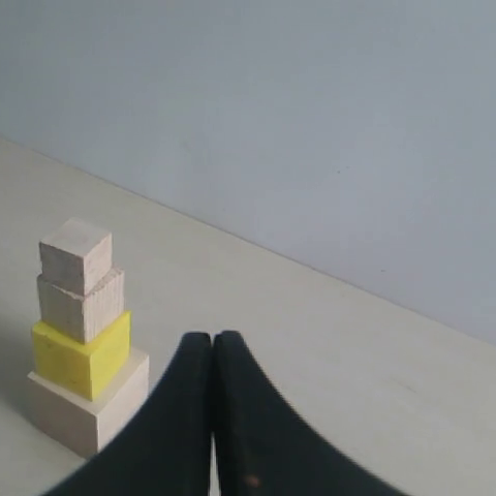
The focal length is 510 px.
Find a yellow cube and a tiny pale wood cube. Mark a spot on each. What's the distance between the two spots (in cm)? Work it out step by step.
Yellow cube: at (80, 367), depth ≈ 42.6 cm
Tiny pale wood cube: at (73, 314), depth ≈ 40.4 cm
Difference across the image ≈ 4.7 cm
Depth difference = 42.6 - 40.4 = 2.2 cm
Straight-line distance = √(difference across the image² + depth difference²) = √(4.7² + 2.2²) = 5.2 cm
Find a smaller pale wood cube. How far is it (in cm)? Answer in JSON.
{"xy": [75, 253], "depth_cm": 37.4}
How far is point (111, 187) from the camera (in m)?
0.90
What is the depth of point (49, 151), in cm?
96.9
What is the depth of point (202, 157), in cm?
78.2
